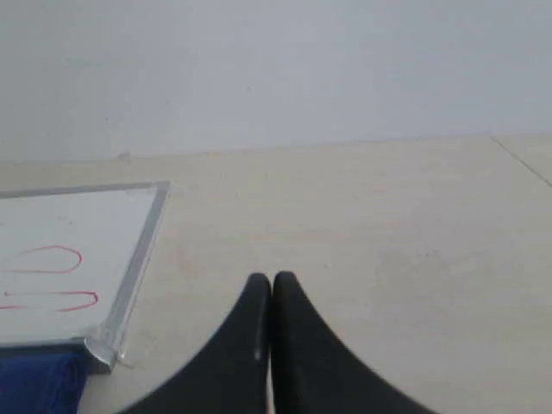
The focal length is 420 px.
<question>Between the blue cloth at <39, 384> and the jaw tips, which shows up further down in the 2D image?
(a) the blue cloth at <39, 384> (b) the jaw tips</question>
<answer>a</answer>
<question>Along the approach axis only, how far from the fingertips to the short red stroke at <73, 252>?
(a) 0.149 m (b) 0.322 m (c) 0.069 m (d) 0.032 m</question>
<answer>b</answer>
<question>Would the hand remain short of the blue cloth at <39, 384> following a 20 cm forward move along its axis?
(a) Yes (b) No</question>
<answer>b</answer>
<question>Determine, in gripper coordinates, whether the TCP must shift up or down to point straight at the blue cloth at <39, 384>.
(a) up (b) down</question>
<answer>b</answer>
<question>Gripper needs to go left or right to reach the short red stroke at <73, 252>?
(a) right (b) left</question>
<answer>b</answer>
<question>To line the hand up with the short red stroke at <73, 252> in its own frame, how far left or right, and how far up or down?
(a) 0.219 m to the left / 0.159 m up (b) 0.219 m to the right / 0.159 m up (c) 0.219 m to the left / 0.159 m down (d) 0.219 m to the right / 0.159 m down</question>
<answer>c</answer>
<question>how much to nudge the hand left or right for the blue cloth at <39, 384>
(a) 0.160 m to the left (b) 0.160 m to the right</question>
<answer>a</answer>
